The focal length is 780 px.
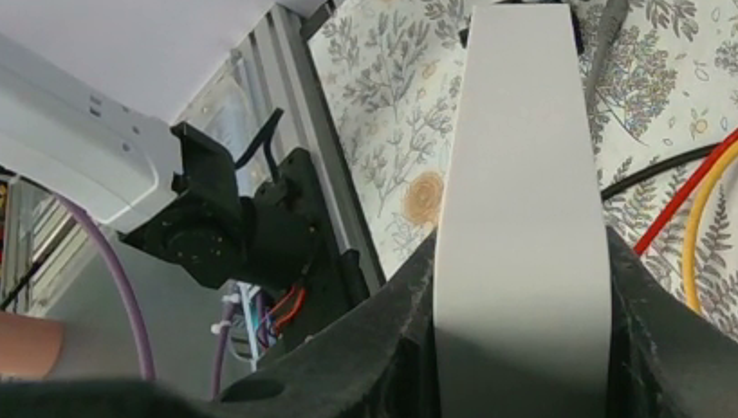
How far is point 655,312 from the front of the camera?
0.310ft

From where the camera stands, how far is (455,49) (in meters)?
0.592

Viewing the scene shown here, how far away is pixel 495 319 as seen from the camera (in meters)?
0.096

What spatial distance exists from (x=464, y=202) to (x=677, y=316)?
0.110 feet

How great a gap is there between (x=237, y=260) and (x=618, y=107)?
28.4 centimetres

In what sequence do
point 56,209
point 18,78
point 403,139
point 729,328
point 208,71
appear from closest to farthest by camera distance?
point 729,328
point 18,78
point 403,139
point 208,71
point 56,209

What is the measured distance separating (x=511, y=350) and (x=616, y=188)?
36.6 centimetres

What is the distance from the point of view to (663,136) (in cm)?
42.5

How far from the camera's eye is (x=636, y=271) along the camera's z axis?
11.1 cm

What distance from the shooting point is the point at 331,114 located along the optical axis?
71.4 cm

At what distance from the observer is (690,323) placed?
9.0cm

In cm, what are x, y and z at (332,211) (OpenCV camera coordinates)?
(-2.5, 0.1, 63.2)

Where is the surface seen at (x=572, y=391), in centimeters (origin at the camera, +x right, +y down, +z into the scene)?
(2.6, 2.3, 9.7)

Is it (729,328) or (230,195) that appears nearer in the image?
(729,328)

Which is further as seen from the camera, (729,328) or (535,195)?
(729,328)

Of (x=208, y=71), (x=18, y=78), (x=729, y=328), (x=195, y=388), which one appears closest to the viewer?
(x=729, y=328)

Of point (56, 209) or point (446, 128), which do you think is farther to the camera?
point (56, 209)

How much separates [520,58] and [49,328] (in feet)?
2.930

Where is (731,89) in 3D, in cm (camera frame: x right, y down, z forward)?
(19.9, -6.5, 39.9)

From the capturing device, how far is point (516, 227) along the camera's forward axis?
4.10 inches

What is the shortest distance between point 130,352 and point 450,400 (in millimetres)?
775

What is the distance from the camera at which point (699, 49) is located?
42.2cm

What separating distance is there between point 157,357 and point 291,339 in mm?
206
